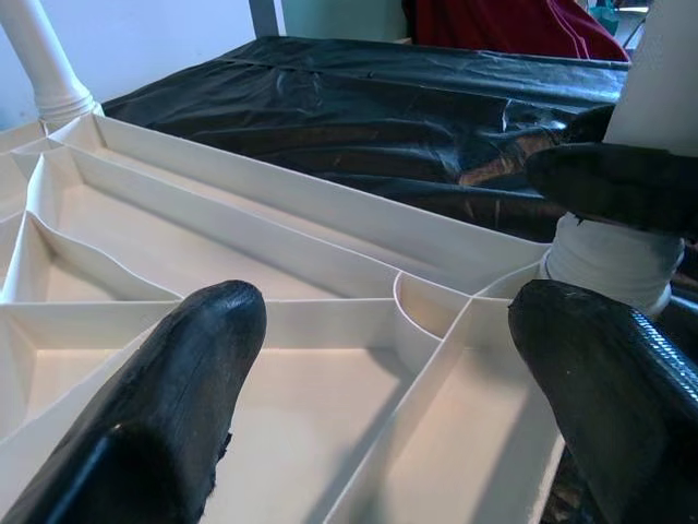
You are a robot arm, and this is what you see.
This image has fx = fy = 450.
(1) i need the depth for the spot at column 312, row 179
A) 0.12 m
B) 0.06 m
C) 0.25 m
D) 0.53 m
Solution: C
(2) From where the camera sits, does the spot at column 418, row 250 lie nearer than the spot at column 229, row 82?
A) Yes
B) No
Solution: A
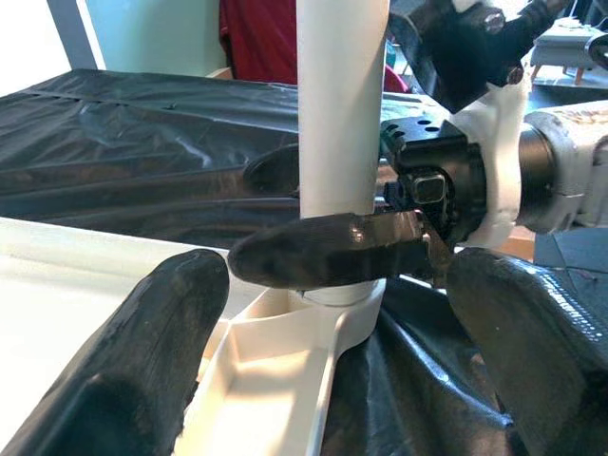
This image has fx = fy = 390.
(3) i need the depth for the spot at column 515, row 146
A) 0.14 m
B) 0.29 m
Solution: A
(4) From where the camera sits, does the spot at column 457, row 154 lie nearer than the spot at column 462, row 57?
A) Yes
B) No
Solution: B
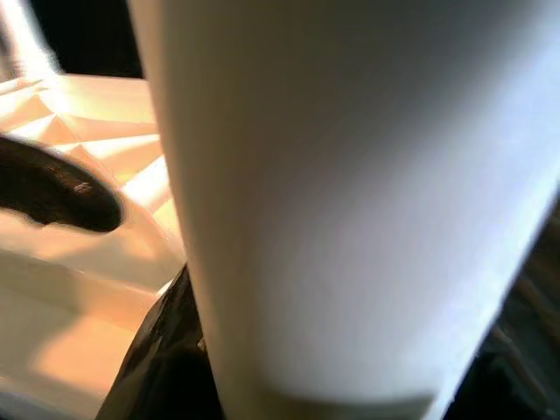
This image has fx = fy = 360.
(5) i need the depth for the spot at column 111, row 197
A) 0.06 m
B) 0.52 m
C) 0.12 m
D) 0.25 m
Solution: C
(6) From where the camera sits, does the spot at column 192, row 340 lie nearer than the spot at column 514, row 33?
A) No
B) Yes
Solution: A
